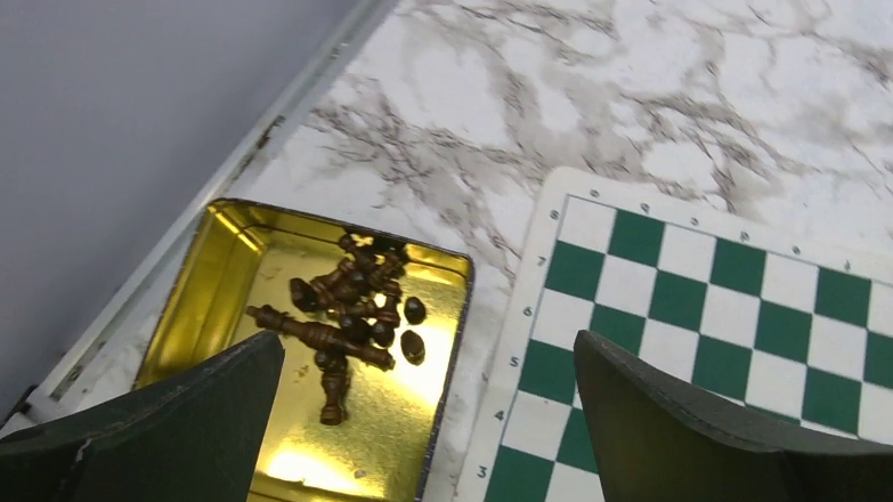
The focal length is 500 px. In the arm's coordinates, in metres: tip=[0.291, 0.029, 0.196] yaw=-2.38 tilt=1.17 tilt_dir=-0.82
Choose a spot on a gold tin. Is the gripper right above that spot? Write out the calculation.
Gold tin: at (340, 474)
Going straight down, the gripper lands at: (430, 390)
Gap right in the picture ≈ -0.056 m
Gap up in the picture ≈ -0.052 m
Picture right, in the arm's axes = (cos(yaw), sin(yaw)) = (cos(-2.38), sin(-2.38)) = (-0.724, -0.690)
Picture up, in the arm's axes = (-sin(yaw), cos(yaw)) = (0.690, -0.724)
Move = gap right × picture right + gap up × picture up = -0.056 × (-0.724, -0.690) + (-0.052) × (0.690, -0.724) = (0.005, 0.076) m
Target = tip + move = (0.291, 0.029) + (0.005, 0.076) = (0.296, 0.105) m
Distance to move = √(0.005² + 0.076²) = 0.076 m
Lined up (within 0.02 m)? 0.076 ≥ 0.02, so no
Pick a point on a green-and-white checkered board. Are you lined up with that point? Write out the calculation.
Green-and-white checkered board: at (777, 318)
Going straight down, the gripper lands at: (430, 390)
Gap right in the picture ≈ 0.239 m
Gap up in the picture ≈ 0.047 m
Picture right, in the arm's axes = (cos(yaw), sin(yaw)) = (cos(-2.38), sin(-2.38)) = (-0.724, -0.690)
Picture up, in the arm's axes = (-sin(yaw), cos(yaw)) = (0.690, -0.724)
Move = gap right × picture right + gap up × picture up = 0.239 × (-0.724, -0.690) + 0.047 × (0.690, -0.724) = (-0.141, -0.199) m
Target = tip + move = (0.291, 0.029) + (-0.141, -0.199) = (0.150, -0.170) m
Distance to move = √((-0.141)² + (-0.199)²) = 0.244 m
Lined up (within 0.02 m)? 0.244 ≥ 0.02, so no
